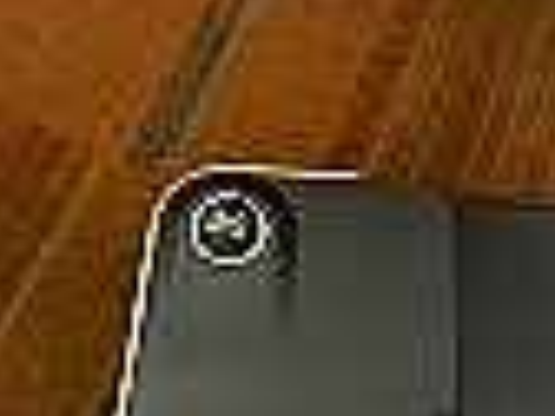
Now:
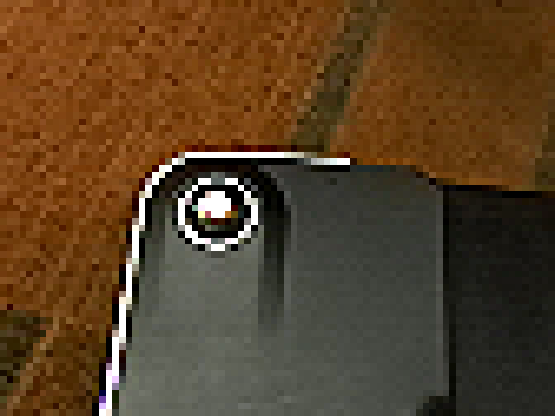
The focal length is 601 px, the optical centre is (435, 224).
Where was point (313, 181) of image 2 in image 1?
[323, 195]
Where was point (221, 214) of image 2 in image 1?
[232, 235]
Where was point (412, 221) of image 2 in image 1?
[424, 240]
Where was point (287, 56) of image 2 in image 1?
[293, 68]
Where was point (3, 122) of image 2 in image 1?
[8, 136]
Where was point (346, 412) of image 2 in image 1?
out of view
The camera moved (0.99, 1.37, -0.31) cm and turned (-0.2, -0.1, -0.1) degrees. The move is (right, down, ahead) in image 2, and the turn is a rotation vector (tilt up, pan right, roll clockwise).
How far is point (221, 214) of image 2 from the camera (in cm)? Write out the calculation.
In image 1: (232, 235)
Lens distortion: small
With the camera's turn undone = (232, 235) rotated by (0.2, 0.1, 0.1) degrees = (233, 233)
Parallax in y = 233 - 214 = 19 px
Pixels from centre = 233 - 224 = 9 px
Depth = (focal length × move down - pixels from centre × move ahead) / parallax = (601 × 1.37 - 9 × (-0.31)) / 19 = (823.37 - (-2.79)) / 19 = 826.16 / 19 = 43.5 cm
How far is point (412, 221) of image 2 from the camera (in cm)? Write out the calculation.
In image 1: (424, 240)
Lens distortion: small
With the camera's turn undone = (424, 240) rotated by (0.2, 0.1, 0.1) degrees = (425, 238)
Parallax in y = 238 - 221 = 17 px
Pixels from centre = 238 - 224 = 14 px
Depth = (focal length × move down - pixels from centre × move ahead) / parallax = (601 × 1.37 - 14 × (-0.31)) / 17 = (823.37 - (-4.34)) / 17 = 827.71 / 17 = 48.7 cm
